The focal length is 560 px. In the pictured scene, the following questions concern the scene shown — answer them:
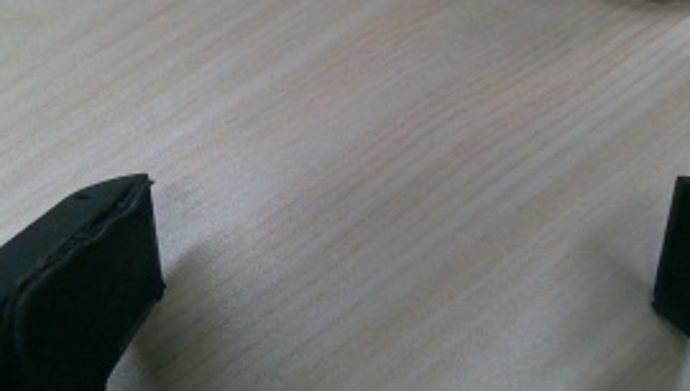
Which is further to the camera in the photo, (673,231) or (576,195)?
(576,195)

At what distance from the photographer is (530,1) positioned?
0.422 feet

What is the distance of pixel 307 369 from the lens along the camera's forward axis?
9.7cm

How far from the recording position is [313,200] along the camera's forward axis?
0.11 metres

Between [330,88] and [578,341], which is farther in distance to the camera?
[330,88]

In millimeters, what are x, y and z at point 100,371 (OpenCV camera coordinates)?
(-32, 23, 74)

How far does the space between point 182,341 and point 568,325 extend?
68mm

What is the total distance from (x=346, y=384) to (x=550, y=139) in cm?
6.4

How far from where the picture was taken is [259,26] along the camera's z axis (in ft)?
0.42

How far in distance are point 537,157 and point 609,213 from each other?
0.02m

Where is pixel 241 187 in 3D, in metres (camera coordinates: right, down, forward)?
(-0.020, -0.002, 0.111)

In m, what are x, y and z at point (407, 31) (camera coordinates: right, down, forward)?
(0.014, -0.038, 0.126)

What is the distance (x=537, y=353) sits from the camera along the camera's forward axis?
3.81 inches

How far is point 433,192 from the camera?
4.30 inches

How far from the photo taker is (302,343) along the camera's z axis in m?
0.10

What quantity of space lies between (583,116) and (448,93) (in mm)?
29

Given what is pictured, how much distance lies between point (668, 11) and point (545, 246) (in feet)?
0.23

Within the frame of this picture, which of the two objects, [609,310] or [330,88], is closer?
[609,310]

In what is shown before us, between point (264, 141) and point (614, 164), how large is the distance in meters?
0.07

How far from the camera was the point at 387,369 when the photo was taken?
0.10 metres

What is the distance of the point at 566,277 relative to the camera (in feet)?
0.33
